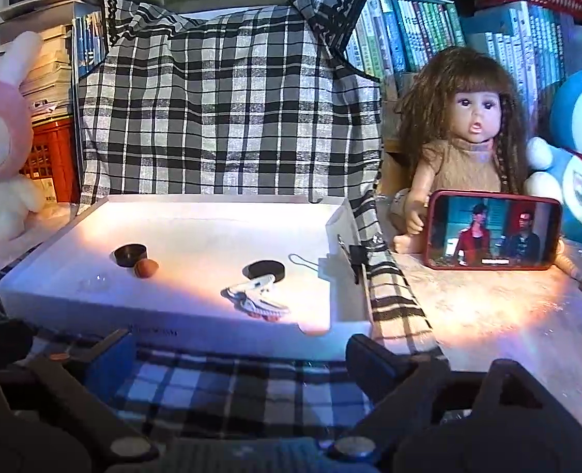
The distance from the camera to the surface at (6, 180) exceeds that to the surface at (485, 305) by 111 mm.
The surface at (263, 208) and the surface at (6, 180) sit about 357 mm from each other.
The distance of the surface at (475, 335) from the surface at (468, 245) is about 117 mm.
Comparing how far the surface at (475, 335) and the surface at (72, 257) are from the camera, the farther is the surface at (72, 257).
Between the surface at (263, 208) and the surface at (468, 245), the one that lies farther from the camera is the surface at (263, 208).
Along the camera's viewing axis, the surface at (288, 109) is 439 mm out.
